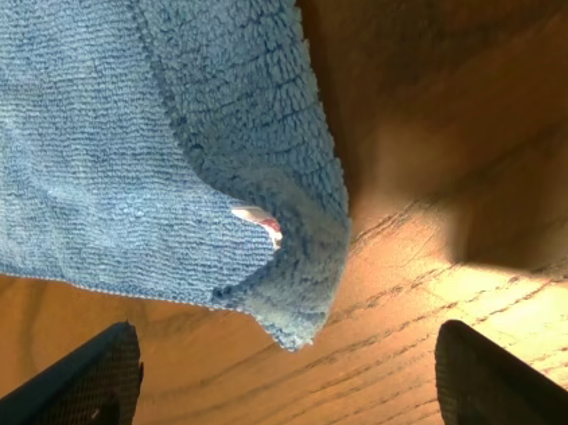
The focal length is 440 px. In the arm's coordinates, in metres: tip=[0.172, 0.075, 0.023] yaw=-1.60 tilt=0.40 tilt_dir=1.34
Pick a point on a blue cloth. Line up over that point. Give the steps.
Blue cloth: pixel (88, 102)
Going straight down, the gripper lands at: (307, 314)
Error right in the picture ~ -0.078 m
Error up in the picture ~ 0.046 m
Picture right, in the arm's axes = (cos(yaw), sin(yaw)) = (cos(-1.60), sin(-1.60)) = (-0.029, -1.000)
Picture up, in the arm's axes = (-sin(yaw), cos(yaw)) = (1.000, -0.029)
Move = error right * picture right + error up * picture up = -0.078 * (-0.029, -1.000) + 0.046 * (1.000, -0.029) = (0.048, 0.077) m
Target = tip + move = (0.172, 0.075) + (0.048, 0.077) = (0.220, 0.152) m
Distance to move = sqrt(0.048**2 + 0.077**2) = 0.091 m
Lined up to begin with (within 0.02 m)? 0.091 >= 0.02, so no
